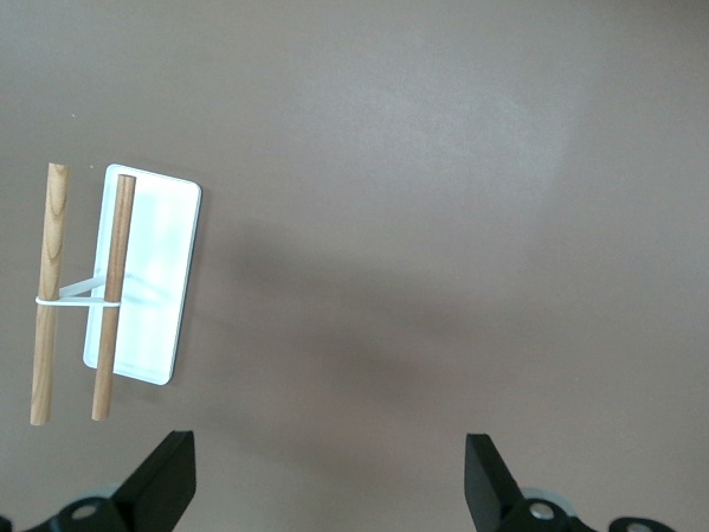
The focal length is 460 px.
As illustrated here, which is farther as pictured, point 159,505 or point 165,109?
point 165,109

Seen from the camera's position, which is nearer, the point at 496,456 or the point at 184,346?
the point at 496,456

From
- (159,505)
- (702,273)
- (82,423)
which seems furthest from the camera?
(82,423)

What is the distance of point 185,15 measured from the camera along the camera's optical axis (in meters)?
0.475

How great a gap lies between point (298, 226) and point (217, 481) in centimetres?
33.4

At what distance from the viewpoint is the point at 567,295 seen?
0.486 m

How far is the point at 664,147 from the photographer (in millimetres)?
452

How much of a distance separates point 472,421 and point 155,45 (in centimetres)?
53.6

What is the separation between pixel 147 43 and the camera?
19.03 inches

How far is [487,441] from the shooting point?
0.457 ft

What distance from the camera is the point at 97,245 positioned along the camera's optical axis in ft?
1.700

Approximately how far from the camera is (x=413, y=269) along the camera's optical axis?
0.497 meters

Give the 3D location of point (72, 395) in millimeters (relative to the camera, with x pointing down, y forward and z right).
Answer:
(158, 562, -346)

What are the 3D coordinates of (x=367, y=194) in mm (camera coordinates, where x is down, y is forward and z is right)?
(-75, 488, 14)

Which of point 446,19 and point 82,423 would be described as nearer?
point 446,19

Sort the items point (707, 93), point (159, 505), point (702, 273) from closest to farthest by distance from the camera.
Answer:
point (159, 505) → point (707, 93) → point (702, 273)

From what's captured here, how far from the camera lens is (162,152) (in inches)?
19.70

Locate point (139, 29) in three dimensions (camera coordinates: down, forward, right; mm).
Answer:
(-248, 482, -226)

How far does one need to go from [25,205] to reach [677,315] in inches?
28.81

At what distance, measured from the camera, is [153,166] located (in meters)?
0.504

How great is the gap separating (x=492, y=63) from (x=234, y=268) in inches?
13.60

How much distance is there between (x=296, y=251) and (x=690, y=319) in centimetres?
42.8

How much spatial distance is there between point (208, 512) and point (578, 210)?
0.564 meters
